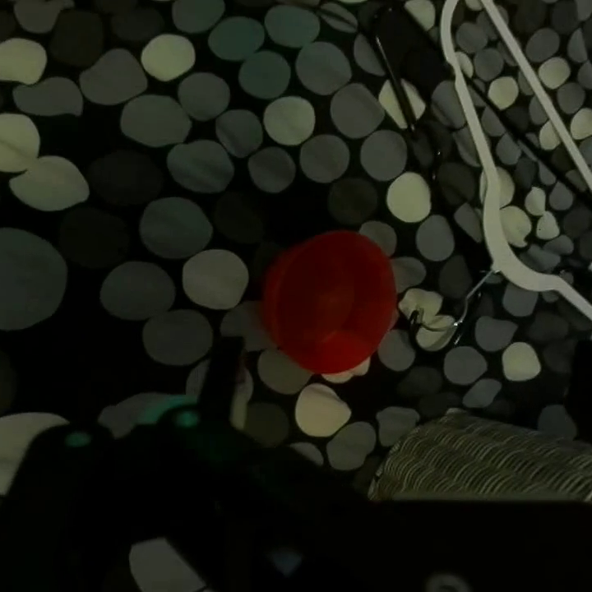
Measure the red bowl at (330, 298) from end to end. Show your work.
Actual size ≈ 12.2 cm
Opposite edges: (269, 334), (391, 273)
Apparent size = √((391 - 269)² + (334 - 273)²) = 136 px
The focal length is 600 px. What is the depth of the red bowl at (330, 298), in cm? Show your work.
Depth = focal length · actual size / apparent size = 600 · 12.2 / 136 = 53.8 cm
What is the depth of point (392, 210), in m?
0.535
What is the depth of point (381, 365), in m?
0.563
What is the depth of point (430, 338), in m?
0.573
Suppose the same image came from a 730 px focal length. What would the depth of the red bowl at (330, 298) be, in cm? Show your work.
Depth = focal length · actual size / apparent size = 730 · 12.2 / 136 = 65.5 cm
